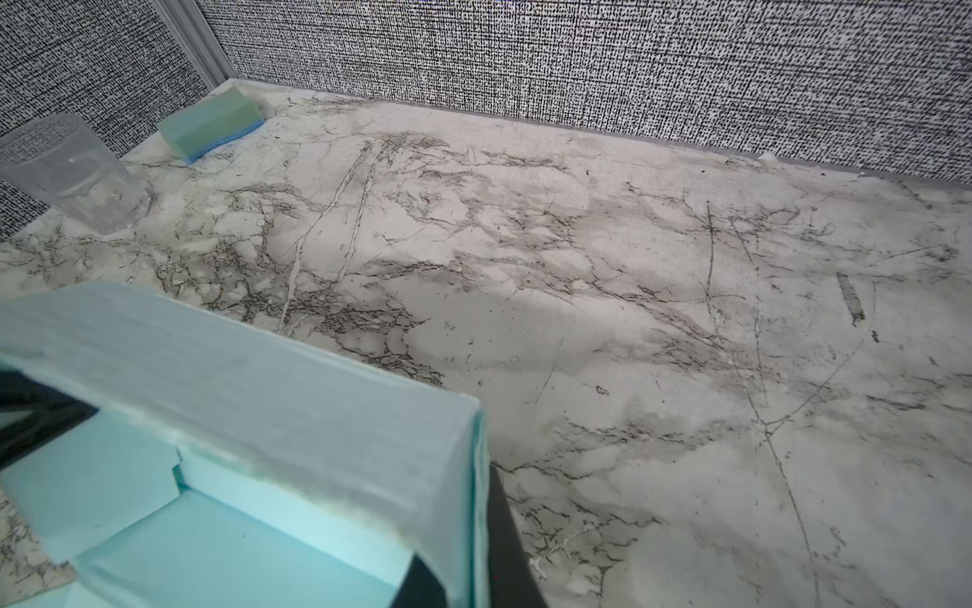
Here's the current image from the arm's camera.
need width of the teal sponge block 6 centimeters
